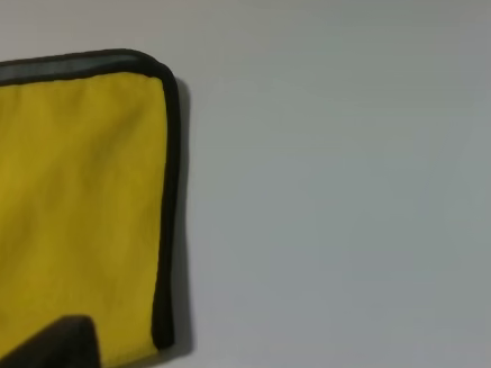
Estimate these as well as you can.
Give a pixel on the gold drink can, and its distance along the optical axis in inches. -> I can't answer that: there isn't a gold drink can in the photo.
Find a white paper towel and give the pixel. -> I can't see the white paper towel here.
